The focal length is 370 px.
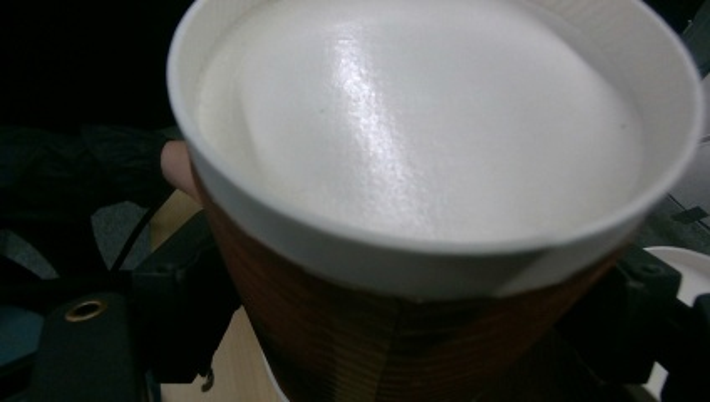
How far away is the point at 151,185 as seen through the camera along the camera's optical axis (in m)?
0.417

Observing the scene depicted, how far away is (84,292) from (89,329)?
1.660ft

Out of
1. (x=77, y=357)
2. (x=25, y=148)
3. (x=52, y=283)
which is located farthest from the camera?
(x=52, y=283)

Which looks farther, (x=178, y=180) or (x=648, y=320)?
(x=178, y=180)

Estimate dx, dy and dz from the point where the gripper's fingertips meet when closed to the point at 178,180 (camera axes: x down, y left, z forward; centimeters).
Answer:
(-3.0, 20.6, 29.5)

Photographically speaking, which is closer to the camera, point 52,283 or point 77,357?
point 77,357

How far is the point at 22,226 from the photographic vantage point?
45.3 centimetres

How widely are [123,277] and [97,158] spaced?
188 mm

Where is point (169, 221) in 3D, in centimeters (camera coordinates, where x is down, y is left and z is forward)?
(3.3, 28.0, 55.2)

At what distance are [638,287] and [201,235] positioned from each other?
0.277 feet

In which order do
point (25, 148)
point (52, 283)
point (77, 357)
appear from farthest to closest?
point (52, 283)
point (25, 148)
point (77, 357)

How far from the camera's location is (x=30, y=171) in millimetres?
396

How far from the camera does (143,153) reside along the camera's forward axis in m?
0.409

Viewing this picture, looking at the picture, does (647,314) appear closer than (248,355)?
Yes

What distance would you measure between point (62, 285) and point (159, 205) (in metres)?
0.153

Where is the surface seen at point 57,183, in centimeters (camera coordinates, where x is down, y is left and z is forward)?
(-1.9, 33.5, 40.9)

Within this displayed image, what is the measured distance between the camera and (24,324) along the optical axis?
1.297 feet

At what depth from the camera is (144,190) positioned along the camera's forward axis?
41.9 cm

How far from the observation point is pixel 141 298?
0.215ft

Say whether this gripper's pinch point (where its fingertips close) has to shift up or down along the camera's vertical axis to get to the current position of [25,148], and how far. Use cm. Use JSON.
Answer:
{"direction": "up", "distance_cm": 6.4}

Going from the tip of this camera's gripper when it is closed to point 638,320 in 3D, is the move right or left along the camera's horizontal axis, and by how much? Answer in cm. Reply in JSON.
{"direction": "right", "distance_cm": 4.4}

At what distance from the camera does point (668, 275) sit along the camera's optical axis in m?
0.066

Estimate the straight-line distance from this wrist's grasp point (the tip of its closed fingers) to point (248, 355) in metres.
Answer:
0.400

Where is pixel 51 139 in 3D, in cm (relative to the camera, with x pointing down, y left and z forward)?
(-6.9, 34.4, 41.0)

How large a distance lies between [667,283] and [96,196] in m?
0.514

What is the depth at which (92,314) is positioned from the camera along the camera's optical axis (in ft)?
0.200
